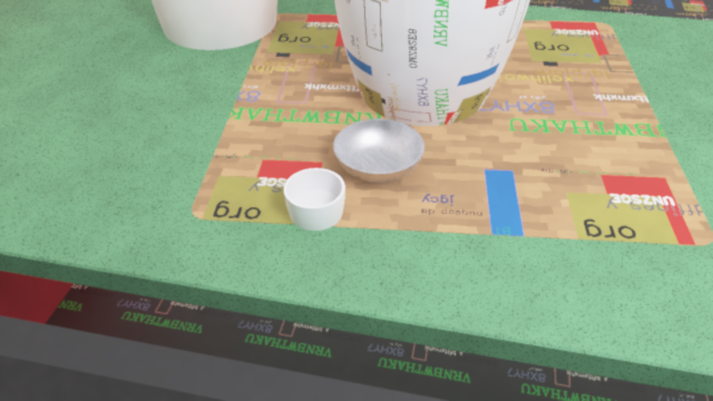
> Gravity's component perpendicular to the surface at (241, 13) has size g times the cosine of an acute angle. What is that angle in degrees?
84
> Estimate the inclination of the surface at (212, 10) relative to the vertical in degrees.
5
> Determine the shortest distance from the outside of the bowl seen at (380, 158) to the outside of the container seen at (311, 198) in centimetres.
2
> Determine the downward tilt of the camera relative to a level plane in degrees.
42
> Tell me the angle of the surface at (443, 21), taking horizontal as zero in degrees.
85
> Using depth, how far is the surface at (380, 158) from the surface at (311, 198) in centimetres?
10
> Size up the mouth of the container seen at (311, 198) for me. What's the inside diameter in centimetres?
5
